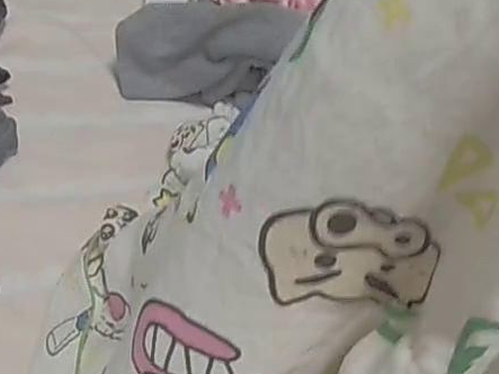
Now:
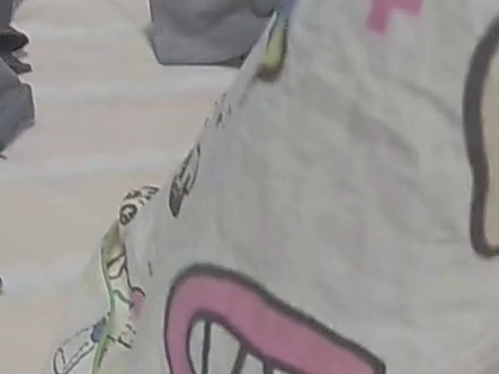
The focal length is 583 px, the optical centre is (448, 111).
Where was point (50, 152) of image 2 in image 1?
[31, 177]
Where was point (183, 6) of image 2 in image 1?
[145, 50]
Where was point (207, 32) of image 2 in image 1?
[165, 72]
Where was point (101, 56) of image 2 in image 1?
[73, 90]
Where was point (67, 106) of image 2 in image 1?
[44, 135]
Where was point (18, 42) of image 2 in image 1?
[1, 76]
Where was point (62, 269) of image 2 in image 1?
[47, 276]
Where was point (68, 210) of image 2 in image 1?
[49, 228]
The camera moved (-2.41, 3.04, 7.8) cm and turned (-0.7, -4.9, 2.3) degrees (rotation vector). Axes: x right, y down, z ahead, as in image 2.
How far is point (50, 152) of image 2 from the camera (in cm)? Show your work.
Match in image 1: (31, 177)
Lens distortion: too large to triangulate
Depth ≈ 31.9 cm
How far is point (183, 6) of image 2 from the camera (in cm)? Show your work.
Match in image 1: (145, 50)
Lens distortion: too large to triangulate
Depth ≈ 41.5 cm
